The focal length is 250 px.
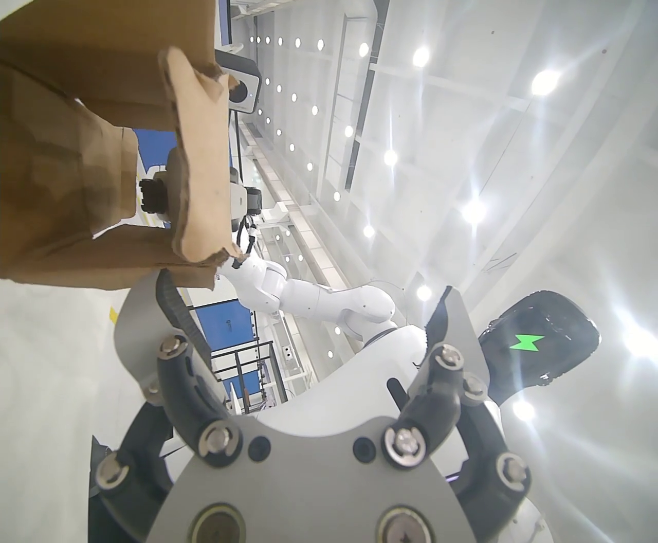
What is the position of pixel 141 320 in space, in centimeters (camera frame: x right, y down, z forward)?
(-6.3, 1.6, 8.8)

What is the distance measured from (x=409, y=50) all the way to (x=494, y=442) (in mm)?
5713

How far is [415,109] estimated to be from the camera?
4.205 metres

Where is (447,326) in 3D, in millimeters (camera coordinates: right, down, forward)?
(52, 20, 94)

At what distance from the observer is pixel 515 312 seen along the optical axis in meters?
0.500

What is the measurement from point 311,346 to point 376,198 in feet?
12.420

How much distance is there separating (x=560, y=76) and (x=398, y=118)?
7.882 ft

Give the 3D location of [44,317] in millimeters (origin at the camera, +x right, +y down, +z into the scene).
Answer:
(-304, 46, 256)

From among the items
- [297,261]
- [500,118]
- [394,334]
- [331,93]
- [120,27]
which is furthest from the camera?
[297,261]

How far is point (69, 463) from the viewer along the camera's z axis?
0.240m

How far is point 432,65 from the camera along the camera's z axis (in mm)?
3752

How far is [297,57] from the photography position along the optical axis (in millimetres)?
6063

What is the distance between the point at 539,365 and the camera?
1.470 feet

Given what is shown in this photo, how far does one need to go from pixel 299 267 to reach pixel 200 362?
6947mm

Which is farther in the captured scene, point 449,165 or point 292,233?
point 292,233

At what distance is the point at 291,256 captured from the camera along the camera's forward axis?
713.5 centimetres

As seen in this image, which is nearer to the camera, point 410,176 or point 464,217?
point 464,217

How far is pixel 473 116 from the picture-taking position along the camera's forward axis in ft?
11.596

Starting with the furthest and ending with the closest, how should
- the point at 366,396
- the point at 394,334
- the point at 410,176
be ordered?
the point at 410,176 > the point at 394,334 > the point at 366,396

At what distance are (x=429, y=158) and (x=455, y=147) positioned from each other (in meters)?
0.465

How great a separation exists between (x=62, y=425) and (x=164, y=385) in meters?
0.322

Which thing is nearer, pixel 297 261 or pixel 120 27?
pixel 120 27

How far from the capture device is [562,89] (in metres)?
2.663
